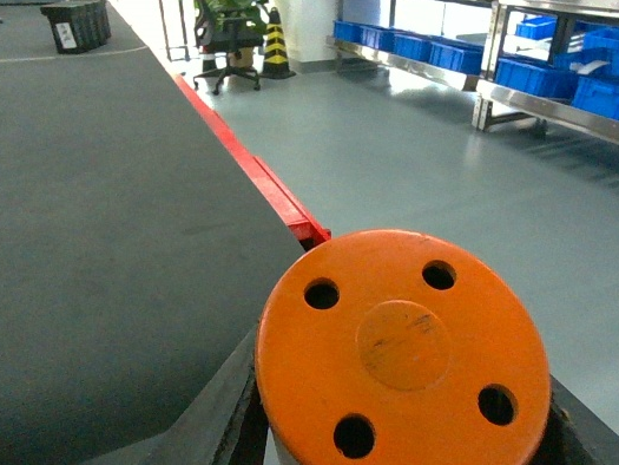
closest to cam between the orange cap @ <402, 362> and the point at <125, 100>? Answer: the orange cap @ <402, 362>
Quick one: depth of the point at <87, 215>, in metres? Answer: 0.579 m
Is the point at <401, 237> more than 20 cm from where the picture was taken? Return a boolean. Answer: false
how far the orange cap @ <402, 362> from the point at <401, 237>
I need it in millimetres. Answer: 21 mm
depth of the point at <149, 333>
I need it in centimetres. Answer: 40.7 cm
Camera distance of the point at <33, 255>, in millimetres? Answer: 503 mm
